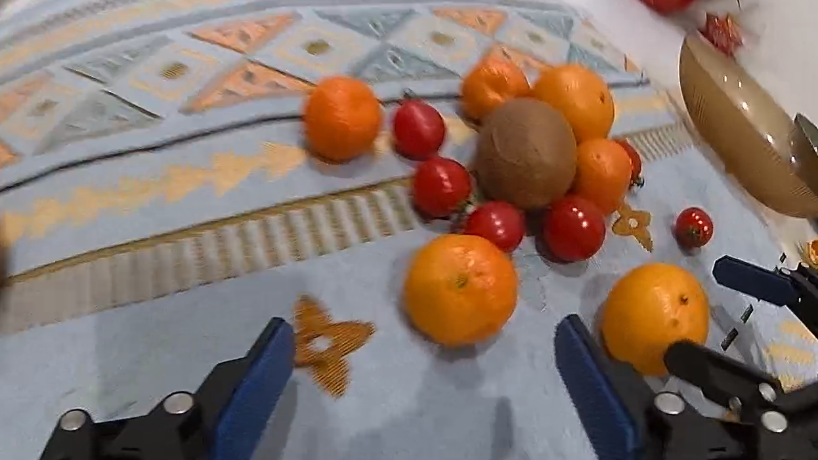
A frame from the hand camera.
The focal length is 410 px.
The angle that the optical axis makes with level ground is 55°.
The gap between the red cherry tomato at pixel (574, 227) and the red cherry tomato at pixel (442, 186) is 0.040m.
